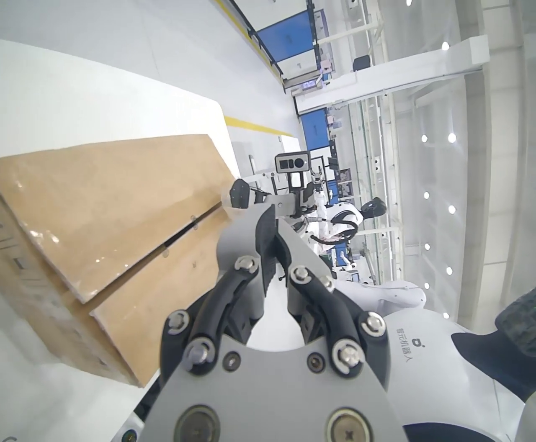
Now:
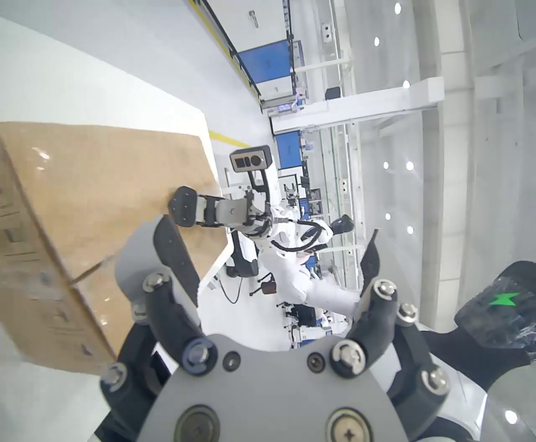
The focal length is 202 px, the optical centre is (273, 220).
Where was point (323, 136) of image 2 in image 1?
[353, 111]
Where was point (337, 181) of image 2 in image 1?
[369, 160]
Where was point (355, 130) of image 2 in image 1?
[388, 101]
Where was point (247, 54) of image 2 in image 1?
[266, 32]
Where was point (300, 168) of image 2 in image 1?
[327, 148]
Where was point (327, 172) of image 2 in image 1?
[357, 150]
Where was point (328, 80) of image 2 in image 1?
[356, 48]
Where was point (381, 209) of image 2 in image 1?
[418, 188]
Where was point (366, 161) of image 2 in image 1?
[401, 136]
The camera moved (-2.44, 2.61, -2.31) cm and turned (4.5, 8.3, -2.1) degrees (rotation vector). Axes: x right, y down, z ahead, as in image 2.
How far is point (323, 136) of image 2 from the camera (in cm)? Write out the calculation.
Same point in image 1: (353, 111)
Lens distortion: small
Without the rotation = (353, 111) rotated by (-4.5, -8.3, 2.1) degrees = (322, 137)
Shift in x = 322 − 323 = -1 px, too small to triangulate
Estimated depth ≈ 657.3 cm
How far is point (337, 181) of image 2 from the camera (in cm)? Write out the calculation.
Same point in image 1: (369, 160)
Lens distortion: small
Without the rotation = (369, 160) rotated by (-4.5, -8.3, 2.1) degrees = (335, 182)
Shift in x = 335 − 337 = -2 px, too small to triangulate
Estimated depth ≈ 669.8 cm
